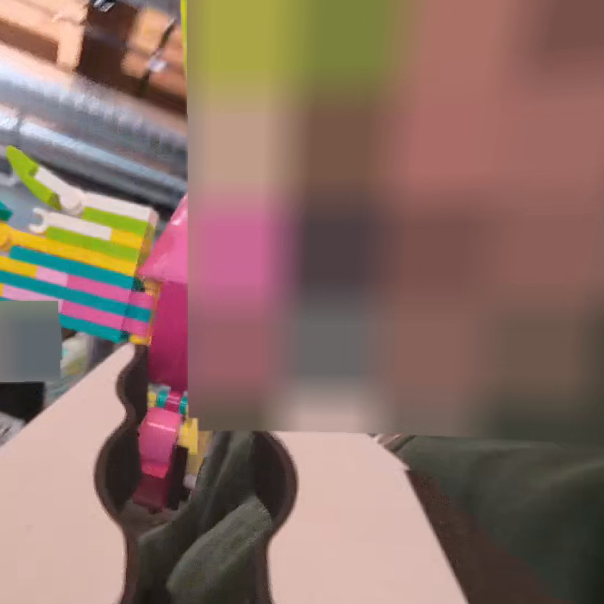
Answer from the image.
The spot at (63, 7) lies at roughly 431.7 centimetres from the camera.
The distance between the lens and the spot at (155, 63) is 456.5 centimetres.
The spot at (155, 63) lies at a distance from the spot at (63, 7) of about 71.7 centimetres.
